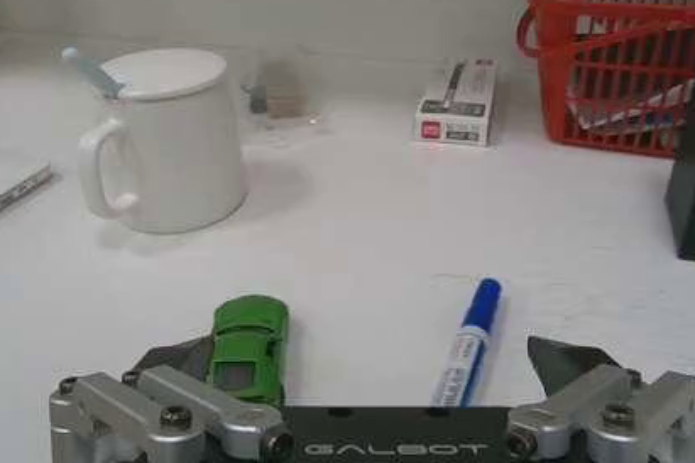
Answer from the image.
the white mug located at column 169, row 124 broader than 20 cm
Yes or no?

no

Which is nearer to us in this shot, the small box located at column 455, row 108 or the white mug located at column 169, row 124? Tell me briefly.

That's the white mug.

